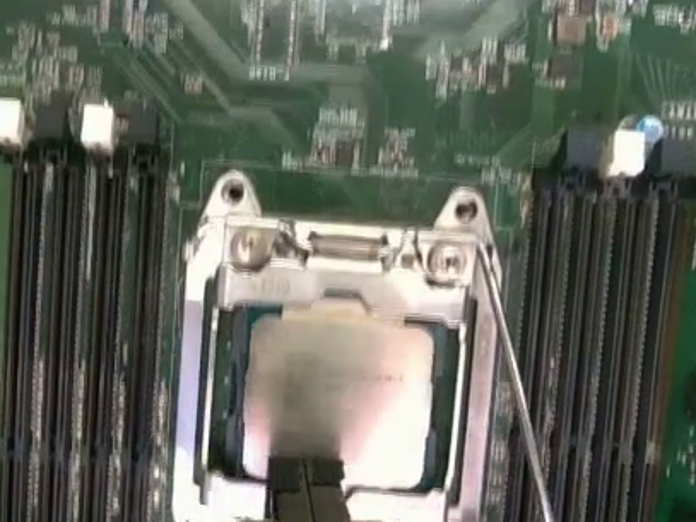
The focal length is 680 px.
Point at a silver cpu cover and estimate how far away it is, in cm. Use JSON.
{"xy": [359, 307], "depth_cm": 15.7}
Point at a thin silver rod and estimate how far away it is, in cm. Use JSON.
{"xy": [484, 252], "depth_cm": 16.1}
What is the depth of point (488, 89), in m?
0.162
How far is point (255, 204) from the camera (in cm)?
16.3
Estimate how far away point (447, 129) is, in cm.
16.2
